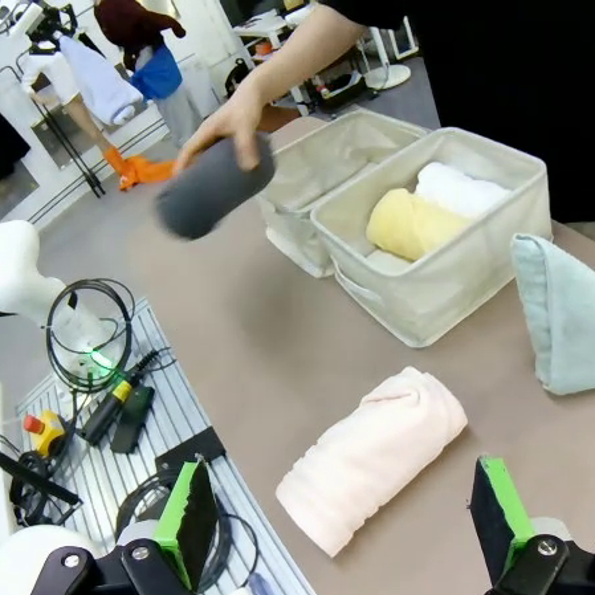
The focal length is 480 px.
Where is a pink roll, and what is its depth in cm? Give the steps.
Pixel: (374, 455)
Opposite edges: (297, 525), (443, 384)
Size in pixels = sqrt((443 - 297)^2 + (525 - 384)^2) = 203 px
Real size ≈ 21.6 cm
Distance from the camera = focal length * real size / size in pixels = 480 * 21.6 / 203 = 51.1 cm
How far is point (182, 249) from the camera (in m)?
0.984
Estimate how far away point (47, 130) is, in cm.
337.8
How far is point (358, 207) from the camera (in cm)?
71.3
